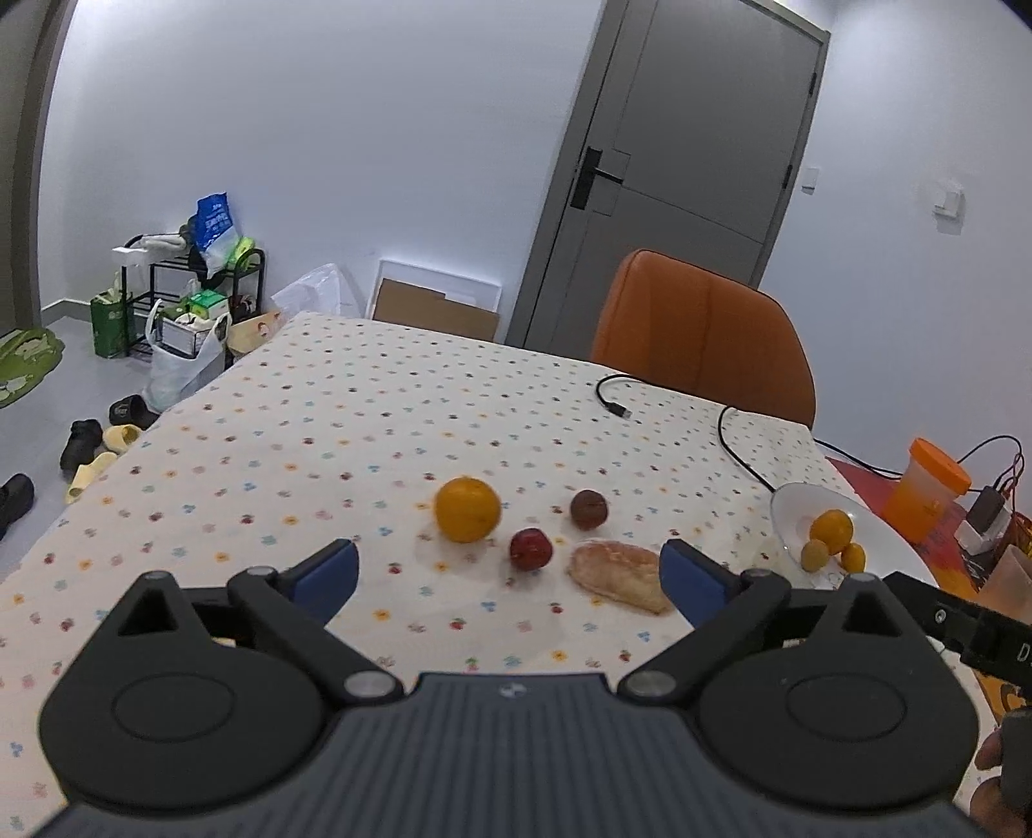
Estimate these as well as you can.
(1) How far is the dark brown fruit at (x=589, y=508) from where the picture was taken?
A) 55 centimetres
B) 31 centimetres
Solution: B
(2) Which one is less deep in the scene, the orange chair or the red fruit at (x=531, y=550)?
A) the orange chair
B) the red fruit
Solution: B
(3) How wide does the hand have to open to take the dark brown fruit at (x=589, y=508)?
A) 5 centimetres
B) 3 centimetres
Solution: B
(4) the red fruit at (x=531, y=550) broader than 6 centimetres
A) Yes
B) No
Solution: B
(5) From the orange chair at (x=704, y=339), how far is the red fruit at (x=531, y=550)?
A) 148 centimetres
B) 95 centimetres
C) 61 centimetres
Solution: C
